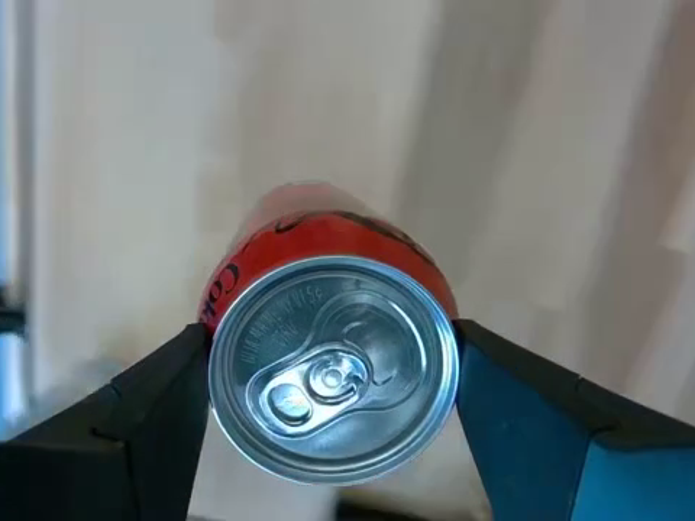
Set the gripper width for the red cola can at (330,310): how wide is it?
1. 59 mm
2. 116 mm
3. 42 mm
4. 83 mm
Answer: 1.
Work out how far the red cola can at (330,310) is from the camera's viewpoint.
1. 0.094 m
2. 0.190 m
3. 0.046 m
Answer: 1.
